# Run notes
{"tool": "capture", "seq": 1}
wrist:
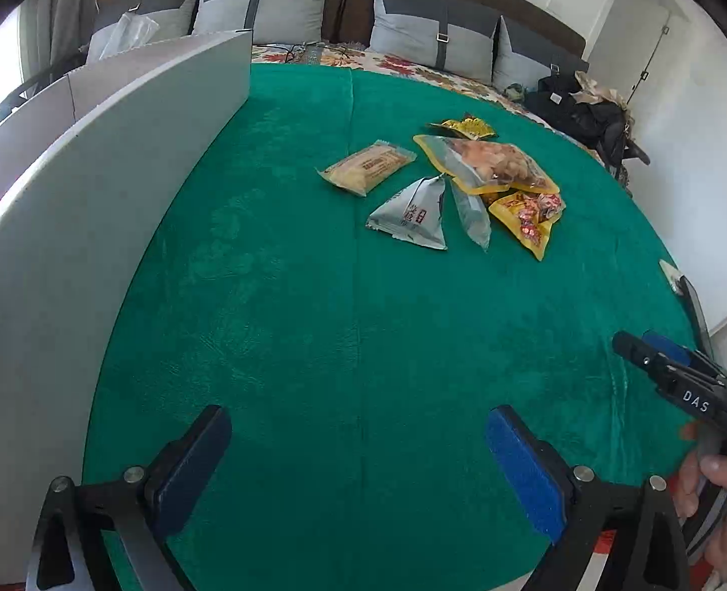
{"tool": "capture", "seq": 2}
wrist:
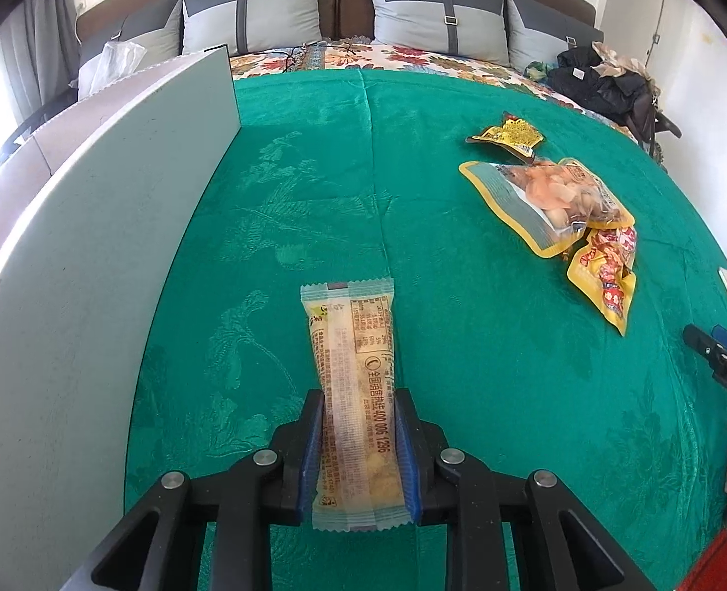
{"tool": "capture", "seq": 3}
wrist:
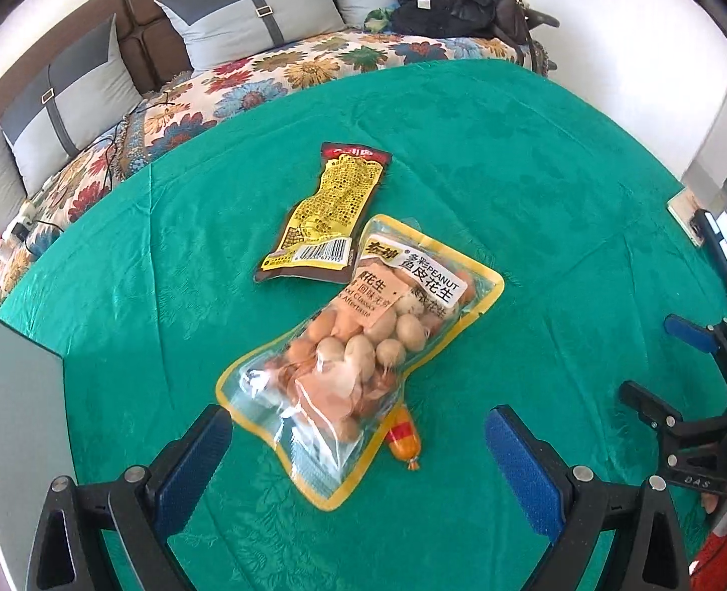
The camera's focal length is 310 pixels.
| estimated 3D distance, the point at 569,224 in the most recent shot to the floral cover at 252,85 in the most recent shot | 0.688 m. |
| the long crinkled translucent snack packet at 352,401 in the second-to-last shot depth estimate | 0.107 m. |
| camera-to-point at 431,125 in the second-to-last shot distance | 0.286 m. |
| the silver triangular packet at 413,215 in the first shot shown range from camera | 0.195 m. |
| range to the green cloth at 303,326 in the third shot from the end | 0.162 m. |
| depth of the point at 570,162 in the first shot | 0.467 m. |
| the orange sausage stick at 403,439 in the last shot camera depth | 0.141 m. |
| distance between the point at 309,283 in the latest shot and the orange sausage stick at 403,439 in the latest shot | 0.115 m. |
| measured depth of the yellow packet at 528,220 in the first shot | 0.248 m. |
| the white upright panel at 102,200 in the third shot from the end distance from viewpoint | 0.110 m. |
